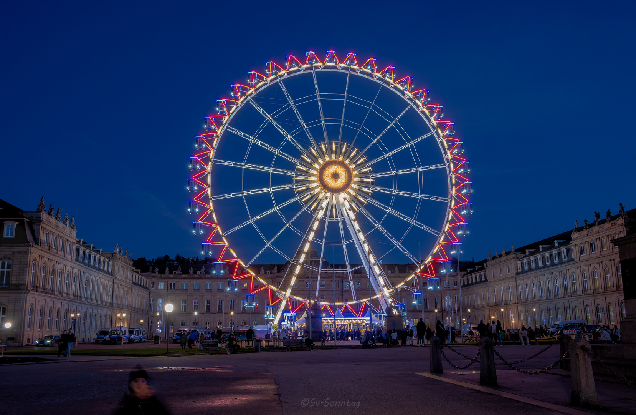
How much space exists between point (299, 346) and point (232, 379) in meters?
27.1

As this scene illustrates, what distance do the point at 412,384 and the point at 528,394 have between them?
321 centimetres

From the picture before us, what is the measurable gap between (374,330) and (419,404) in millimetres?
42242

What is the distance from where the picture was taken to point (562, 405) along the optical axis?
36.1 ft

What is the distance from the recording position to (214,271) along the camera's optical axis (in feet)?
128

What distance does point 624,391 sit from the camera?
1261 cm

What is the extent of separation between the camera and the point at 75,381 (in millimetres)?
16297

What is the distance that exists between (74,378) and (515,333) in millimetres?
47352

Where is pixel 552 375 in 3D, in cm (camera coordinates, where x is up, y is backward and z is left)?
(-518, -1648, -722)

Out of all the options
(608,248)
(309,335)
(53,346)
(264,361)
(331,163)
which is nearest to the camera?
(264,361)

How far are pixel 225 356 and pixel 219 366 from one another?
999cm

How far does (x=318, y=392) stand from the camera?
43.4 feet

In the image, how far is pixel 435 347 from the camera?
17.8 metres

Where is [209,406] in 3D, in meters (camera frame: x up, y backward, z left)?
(-4.10, -11.03, 2.23)

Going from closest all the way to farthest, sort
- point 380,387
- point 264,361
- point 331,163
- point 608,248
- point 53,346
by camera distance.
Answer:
point 380,387
point 264,361
point 331,163
point 53,346
point 608,248

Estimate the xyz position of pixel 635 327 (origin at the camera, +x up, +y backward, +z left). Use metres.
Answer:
(-3.36, -15.06, -8.92)

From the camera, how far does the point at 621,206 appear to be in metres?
71.3

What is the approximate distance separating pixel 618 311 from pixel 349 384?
7122cm

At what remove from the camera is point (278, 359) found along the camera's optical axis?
94.9ft

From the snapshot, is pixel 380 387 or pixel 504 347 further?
pixel 504 347

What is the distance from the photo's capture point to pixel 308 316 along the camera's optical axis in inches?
2029

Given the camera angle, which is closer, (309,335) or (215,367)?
(215,367)

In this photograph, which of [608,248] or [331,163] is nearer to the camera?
[331,163]
